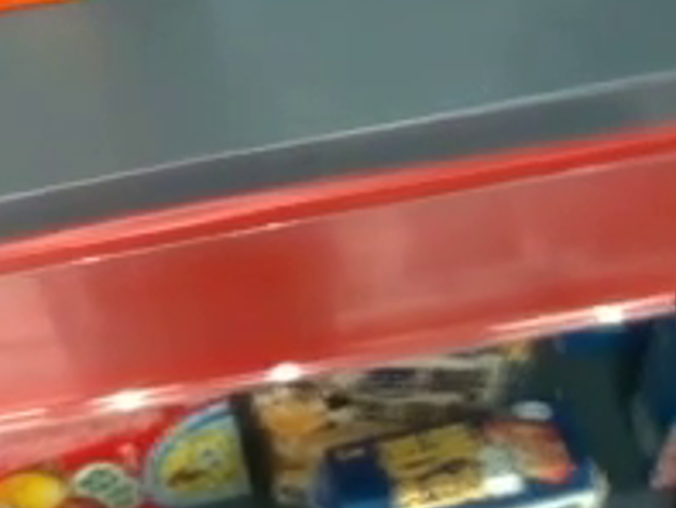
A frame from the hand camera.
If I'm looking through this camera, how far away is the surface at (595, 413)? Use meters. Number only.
0.623
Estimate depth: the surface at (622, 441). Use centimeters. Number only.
62.2
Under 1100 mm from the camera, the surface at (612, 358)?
yes
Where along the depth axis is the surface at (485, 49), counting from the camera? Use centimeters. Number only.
23.7
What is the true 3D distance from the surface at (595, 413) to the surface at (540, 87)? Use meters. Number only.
0.421
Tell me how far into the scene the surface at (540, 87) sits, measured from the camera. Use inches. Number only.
9.1
